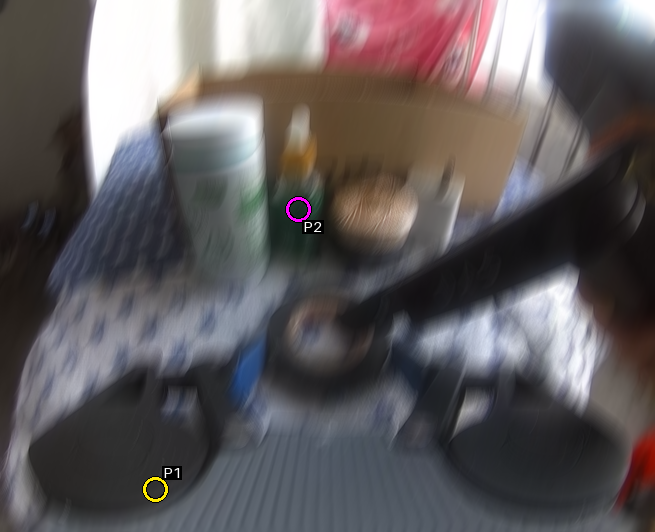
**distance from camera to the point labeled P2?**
About 19.0 cm

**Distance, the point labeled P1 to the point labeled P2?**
About 17.1 cm

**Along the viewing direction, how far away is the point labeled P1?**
About 3.8 cm

